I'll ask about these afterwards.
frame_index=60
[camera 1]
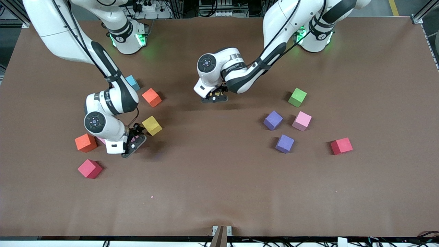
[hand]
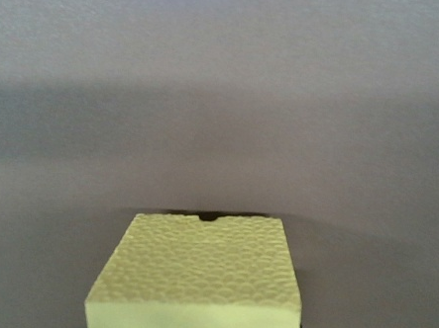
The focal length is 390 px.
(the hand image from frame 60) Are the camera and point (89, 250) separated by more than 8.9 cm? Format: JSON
{"answer": true}
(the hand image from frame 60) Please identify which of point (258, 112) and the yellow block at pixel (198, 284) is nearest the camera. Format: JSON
{"answer": "yellow block at pixel (198, 284)"}
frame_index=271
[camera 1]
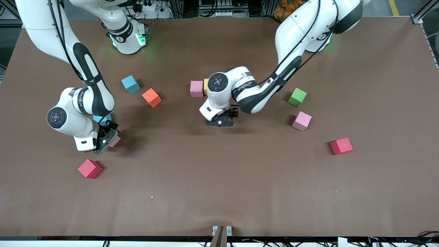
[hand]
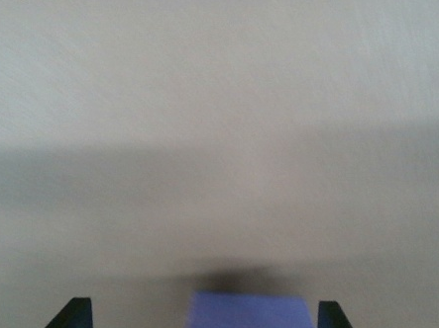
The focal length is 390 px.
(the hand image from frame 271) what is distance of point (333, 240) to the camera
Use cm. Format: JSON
{"answer_cm": 19.3}
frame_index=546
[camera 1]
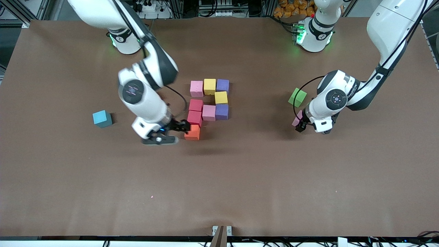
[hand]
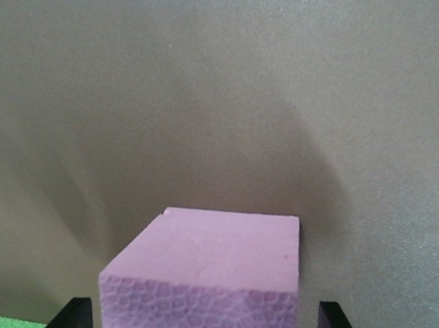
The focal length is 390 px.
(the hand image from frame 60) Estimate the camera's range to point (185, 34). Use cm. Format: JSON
{"answer_cm": 14.4}
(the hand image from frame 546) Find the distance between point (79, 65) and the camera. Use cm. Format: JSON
{"answer_cm": 17.3}
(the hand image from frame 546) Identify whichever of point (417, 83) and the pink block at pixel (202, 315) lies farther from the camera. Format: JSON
{"answer": "point (417, 83)"}
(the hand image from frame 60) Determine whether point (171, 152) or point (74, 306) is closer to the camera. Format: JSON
{"answer": "point (171, 152)"}
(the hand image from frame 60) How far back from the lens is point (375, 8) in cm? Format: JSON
{"answer_cm": 13.5}
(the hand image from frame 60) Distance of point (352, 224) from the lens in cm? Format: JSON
{"answer_cm": 16.0}
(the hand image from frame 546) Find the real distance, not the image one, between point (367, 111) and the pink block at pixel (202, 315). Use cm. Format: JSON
{"answer_cm": 10.1}
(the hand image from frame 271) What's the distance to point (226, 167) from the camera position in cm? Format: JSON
{"answer_cm": 19.2}
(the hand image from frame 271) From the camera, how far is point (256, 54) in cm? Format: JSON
{"answer_cm": 18.3}
